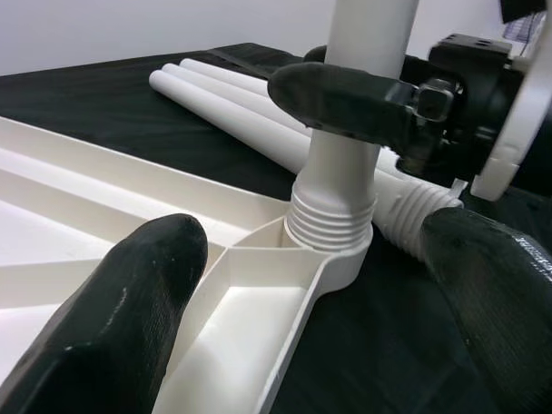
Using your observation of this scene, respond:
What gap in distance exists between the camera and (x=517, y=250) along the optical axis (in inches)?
2.74

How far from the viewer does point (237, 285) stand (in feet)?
0.691

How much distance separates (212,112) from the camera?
0.383 metres

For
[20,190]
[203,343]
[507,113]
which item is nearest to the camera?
[507,113]

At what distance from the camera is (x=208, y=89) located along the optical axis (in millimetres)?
404

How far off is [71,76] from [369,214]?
476mm

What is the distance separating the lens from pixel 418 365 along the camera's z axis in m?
0.201

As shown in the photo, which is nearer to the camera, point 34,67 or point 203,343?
point 203,343

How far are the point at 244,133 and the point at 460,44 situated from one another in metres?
0.238

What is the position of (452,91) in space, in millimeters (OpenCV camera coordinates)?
(64, -42, 131)

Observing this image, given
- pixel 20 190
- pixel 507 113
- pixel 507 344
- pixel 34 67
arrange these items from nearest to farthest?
pixel 507 344 → pixel 507 113 → pixel 20 190 → pixel 34 67

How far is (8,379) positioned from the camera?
2.23 inches

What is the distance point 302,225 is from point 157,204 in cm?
12.6

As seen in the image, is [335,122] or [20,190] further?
[20,190]

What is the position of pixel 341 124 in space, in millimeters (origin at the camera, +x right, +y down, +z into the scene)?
(27, -34, 150)

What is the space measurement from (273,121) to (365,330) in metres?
0.199

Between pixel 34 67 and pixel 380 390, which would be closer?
pixel 380 390

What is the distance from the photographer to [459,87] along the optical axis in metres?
0.134

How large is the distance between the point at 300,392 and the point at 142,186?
18.5cm

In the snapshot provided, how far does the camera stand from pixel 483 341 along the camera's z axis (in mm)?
72

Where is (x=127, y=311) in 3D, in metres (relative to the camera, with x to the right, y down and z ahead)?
(-0.024, 0.017, 0.061)

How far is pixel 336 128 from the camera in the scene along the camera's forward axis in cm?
15.5

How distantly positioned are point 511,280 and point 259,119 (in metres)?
0.297
